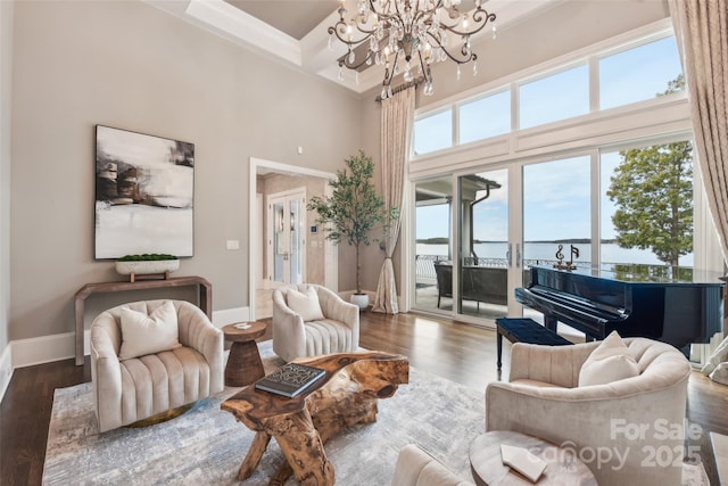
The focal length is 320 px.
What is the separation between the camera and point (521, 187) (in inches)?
170

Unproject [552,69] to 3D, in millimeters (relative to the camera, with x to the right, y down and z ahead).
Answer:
(2352, -2160, 4020)

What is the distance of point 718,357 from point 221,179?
568 cm

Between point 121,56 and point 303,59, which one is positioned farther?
point 303,59

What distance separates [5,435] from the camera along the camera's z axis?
78.7 inches

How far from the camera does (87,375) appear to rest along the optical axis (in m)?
2.96

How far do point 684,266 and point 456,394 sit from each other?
2.62m

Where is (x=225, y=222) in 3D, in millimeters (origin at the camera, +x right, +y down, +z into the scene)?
(-1952, -289, 4543)

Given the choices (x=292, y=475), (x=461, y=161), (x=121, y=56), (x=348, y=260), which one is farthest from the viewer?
(x=348, y=260)

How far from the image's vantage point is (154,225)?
3881 millimetres

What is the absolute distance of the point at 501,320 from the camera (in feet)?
9.46

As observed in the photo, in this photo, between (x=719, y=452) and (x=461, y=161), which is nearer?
(x=719, y=452)

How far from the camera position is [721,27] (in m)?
2.79

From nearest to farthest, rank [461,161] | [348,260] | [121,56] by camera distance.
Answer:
[121,56] → [461,161] → [348,260]

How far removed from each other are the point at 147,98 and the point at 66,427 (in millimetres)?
3496

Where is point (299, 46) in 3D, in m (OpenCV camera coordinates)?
(-1.00, -3.07, 5.03)

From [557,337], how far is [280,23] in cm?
515

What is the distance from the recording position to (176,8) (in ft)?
13.0

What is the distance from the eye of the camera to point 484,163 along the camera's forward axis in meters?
4.65

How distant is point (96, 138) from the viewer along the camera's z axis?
3521mm

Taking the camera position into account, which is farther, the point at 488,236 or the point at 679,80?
the point at 488,236

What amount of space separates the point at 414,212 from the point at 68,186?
4.66m

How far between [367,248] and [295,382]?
15.3 feet
